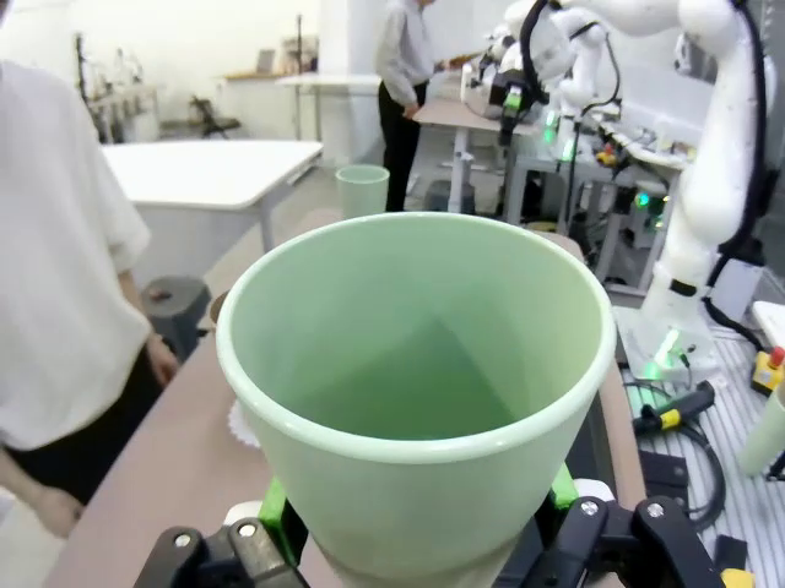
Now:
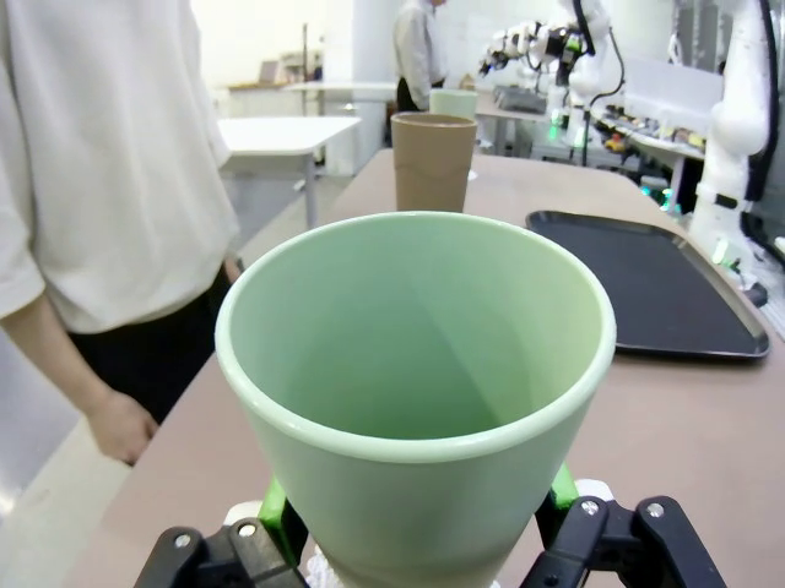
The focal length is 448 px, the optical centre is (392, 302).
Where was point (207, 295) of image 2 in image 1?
[118, 401]
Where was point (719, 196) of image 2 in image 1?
[675, 282]
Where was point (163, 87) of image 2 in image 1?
[46, 229]
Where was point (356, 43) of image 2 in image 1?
[351, 34]
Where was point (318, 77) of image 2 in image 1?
[313, 69]
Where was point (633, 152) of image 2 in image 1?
[626, 166]
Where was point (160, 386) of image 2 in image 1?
[85, 478]
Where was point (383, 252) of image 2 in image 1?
moved
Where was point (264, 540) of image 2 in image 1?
on the gripper
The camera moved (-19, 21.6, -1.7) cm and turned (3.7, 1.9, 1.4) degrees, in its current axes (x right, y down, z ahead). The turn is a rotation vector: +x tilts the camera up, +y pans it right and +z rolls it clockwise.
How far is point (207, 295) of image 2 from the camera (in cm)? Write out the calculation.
In image 1: (118, 401)
Lens distortion: too large to triangulate
Depth ≈ 60.2 cm
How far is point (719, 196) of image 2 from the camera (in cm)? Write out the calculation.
In image 1: (675, 282)
Lens distortion: too large to triangulate
Depth ≈ 73.8 cm
